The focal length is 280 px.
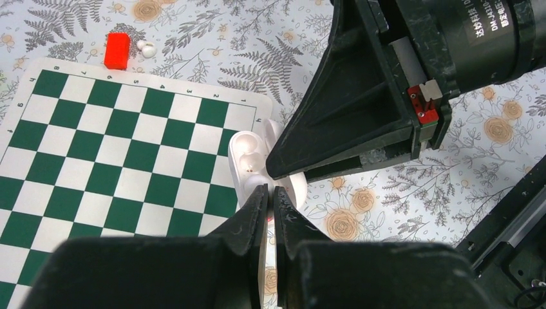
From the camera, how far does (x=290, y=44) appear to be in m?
0.401

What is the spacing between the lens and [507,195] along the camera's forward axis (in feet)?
1.173

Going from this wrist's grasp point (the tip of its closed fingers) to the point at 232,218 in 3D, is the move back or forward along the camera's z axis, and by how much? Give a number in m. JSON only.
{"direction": "back", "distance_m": 0.052}

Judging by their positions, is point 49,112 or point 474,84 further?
point 49,112

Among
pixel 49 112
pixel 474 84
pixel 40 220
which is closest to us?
pixel 474 84

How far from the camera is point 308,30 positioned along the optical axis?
1.340ft

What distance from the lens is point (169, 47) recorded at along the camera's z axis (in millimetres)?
391

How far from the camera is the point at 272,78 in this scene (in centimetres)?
38.5

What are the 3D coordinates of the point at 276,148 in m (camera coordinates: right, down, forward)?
(0.001, -0.005, 0.161)

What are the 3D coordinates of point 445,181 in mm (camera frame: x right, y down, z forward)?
(223, 32, 357)

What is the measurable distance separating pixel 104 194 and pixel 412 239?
37.8cm

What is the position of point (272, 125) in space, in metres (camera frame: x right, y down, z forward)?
(-0.001, -0.020, 0.175)

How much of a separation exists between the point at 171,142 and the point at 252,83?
0.134m

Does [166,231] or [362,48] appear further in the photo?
[166,231]

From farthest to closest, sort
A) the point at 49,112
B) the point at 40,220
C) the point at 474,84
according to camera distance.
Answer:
the point at 49,112, the point at 40,220, the point at 474,84

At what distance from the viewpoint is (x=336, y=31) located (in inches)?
6.00

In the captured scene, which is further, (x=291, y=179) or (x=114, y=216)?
(x=114, y=216)

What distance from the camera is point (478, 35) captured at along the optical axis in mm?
127

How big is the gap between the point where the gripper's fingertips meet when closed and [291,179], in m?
0.017

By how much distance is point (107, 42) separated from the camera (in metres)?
0.374

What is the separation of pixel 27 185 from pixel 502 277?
1.909 feet

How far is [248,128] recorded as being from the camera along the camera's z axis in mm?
363

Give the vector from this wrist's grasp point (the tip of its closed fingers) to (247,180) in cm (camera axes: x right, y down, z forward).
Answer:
(-1.4, -0.4, 2.3)

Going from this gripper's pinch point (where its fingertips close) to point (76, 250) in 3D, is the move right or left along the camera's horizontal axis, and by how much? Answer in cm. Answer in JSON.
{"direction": "left", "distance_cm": 2.2}

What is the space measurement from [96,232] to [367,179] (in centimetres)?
33.3

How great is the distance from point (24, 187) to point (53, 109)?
104 mm

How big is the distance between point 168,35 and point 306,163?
1.142ft
